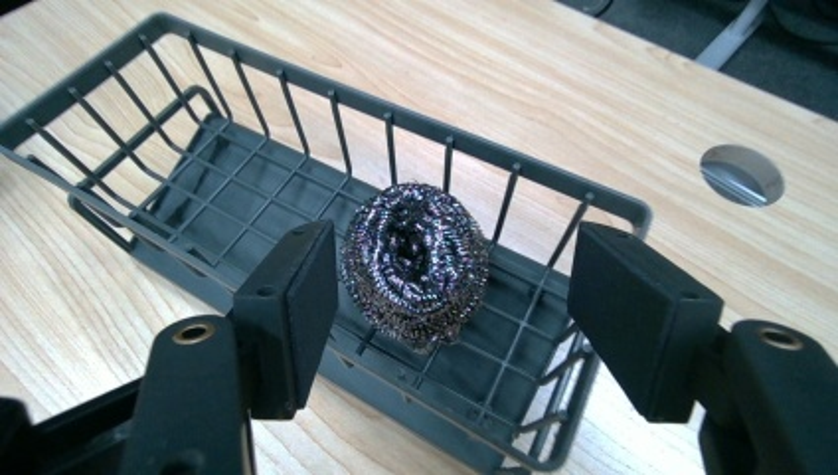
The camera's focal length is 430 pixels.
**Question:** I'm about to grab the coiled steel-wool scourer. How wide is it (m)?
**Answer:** To grasp the coiled steel-wool scourer, the gripper must open about 0.051 m.

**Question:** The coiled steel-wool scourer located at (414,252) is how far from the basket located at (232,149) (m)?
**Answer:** The segment joining the basket located at (232,149) and the coiled steel-wool scourer located at (414,252) has a length of 0.156 m.

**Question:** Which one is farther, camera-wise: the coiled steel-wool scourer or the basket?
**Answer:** Of the coiled steel-wool scourer and the basket, the one with the larger depth is the basket.

